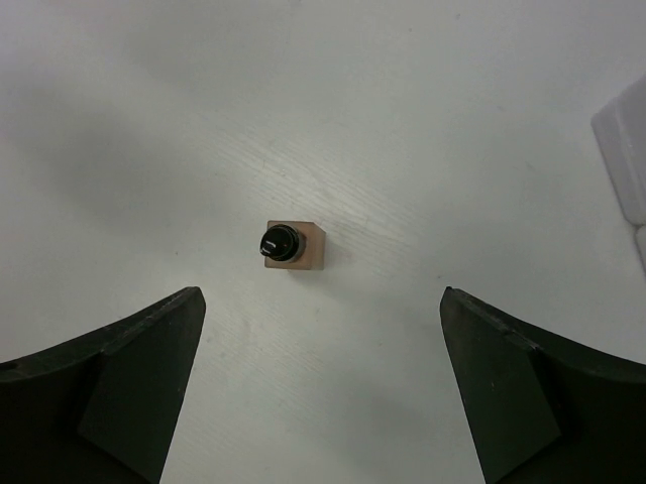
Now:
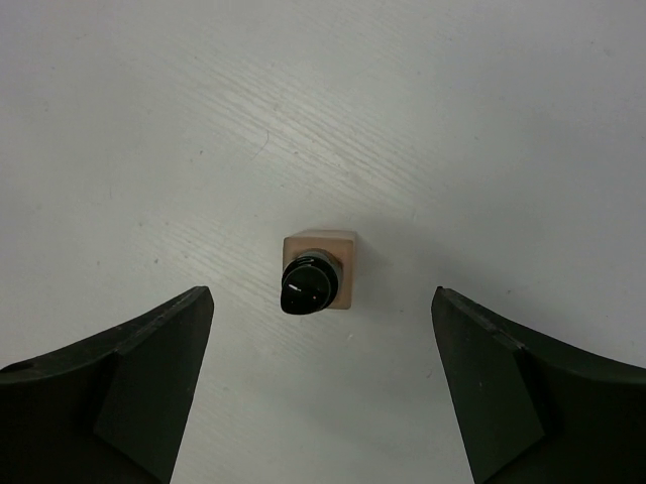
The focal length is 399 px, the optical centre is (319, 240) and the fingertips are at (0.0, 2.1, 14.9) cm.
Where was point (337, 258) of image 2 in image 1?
[303, 233]
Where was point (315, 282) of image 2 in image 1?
[283, 240]
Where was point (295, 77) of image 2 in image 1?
[285, 122]
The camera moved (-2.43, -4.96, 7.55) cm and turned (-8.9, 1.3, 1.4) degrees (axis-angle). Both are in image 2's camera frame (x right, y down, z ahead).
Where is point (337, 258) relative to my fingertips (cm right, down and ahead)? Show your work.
Same point in image 1: (303, 233)
Lens distortion: small
Corrected for the turn = (303, 233) rotated by (8.9, -1.3, -1.4) degrees = (293, 171)
Shift in y = 171 - 258 = -87 px
Pixels from centre = 171 - 240 = -69 px
Depth = (focal length * move down - pixels from centre * move ahead) / shift = (399 * (-4.96) - (-69) * 7.55) / (-87) = (-1979.04 - (-520.95)) / (-87) = -1458.09 / (-87) = 16.8 cm
Right of the camera = (x - centre x) * depth / focal length = (337 - 319) * 16.8 / 399 = 0.8 cm
Down from the camera = (y - centre y) * depth / focal length = (258 - 240) * 16.8 / 399 = 0.8 cm
Offset = (right, down, depth) - fingertips = (0.8, 0.8, 16.8) - (0.0, 2.1, 14.9) = (0.8, -1.3, 1.9) cm
Between the fingers? no
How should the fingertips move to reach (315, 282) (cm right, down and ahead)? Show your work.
Same point in image 1: (283, 240)
Lens distortion: small
Corrected for the turn = (283, 240) rotated by (8.9, -1.3, -1.4) degrees = (273, 178)
Shift in y = 178 - 282 = -104 px
Pixels from centre = 178 - 240 = -62 px
Depth = (focal length * move down - pixels from centre * move ahead) / shift = (399 * (-4.96) - (-62) * 7.55) / (-104) = (-1979.04 - (-468.1)) / (-104) = -1510.94 / (-104) = 14.5 cm
Right of the camera = (x - centre x) * depth / focal length = (315 - 319) * 14.5 / 399 = -0.1 cm
Down from the camera = (y - centre y) * depth / focal length = (282 - 240) * 14.5 / 399 = 1.5 cm
Offset = (right, down, depth) - fingertips = (-0.1, 1.5, 14.5) - (0.0, 2.1, 14.9) = (-0.1, -0.6, -0.4) cm
Between the fingers? yes
